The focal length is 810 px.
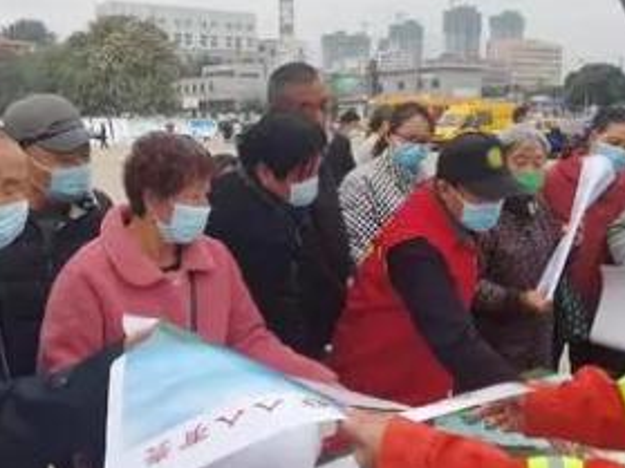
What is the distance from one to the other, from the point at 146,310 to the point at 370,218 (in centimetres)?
203

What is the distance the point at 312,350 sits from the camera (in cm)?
320

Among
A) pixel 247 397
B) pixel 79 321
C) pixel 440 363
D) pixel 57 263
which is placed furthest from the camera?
pixel 57 263

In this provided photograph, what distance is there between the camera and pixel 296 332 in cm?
301

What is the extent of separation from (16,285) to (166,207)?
92 centimetres

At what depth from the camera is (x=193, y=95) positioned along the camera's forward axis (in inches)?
2833

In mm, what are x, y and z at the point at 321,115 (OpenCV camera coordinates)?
(39, -565, 3905)

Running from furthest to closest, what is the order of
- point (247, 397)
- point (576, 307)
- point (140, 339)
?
1. point (576, 307)
2. point (140, 339)
3. point (247, 397)

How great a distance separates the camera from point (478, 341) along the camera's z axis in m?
2.10

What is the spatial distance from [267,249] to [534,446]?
150 centimetres

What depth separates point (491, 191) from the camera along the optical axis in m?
2.23

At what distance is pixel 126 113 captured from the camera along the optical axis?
51.2m

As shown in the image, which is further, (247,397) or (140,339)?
(140,339)

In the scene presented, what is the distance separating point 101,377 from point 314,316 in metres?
1.92

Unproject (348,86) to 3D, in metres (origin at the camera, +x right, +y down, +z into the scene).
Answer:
(2.65, -11.14, 61.83)

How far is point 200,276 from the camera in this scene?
2049mm

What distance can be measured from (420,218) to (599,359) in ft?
6.52

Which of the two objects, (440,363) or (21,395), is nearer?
(21,395)

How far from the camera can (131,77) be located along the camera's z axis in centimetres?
5177

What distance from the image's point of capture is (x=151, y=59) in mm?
52801

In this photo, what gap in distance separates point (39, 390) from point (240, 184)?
1658 mm

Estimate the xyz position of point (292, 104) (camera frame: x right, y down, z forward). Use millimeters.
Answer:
(-96, -595, 3753)

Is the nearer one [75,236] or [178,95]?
[75,236]
